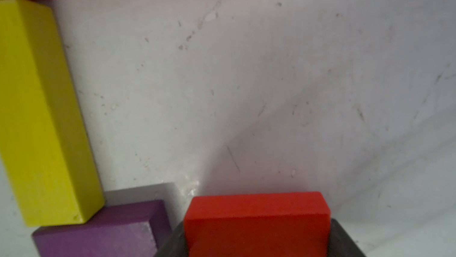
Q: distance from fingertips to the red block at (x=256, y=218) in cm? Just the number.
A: 1.7
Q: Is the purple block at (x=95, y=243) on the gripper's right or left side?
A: left
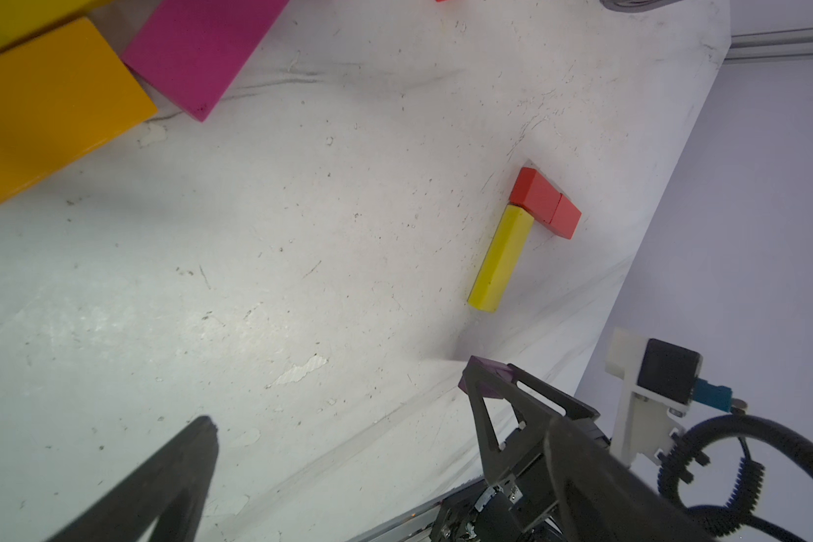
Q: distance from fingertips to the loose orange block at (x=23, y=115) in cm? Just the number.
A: 13.7
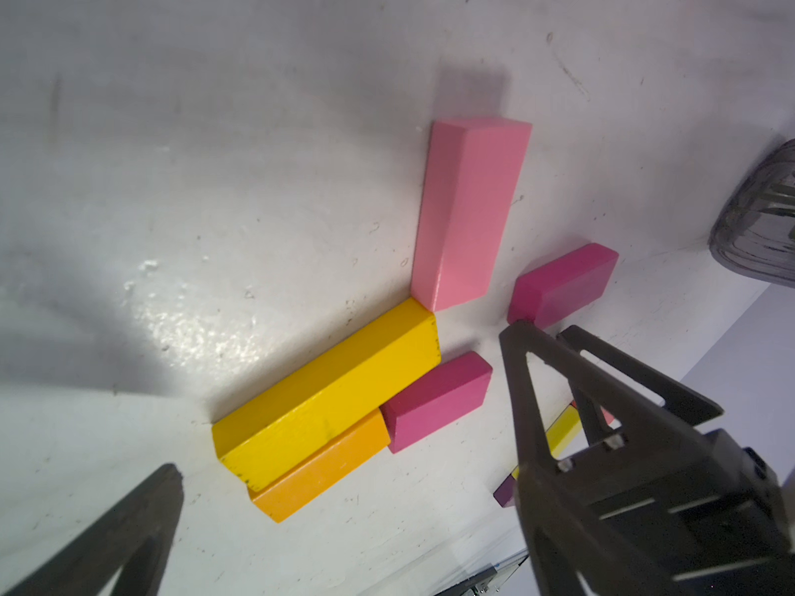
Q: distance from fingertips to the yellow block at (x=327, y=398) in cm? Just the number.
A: 3.1
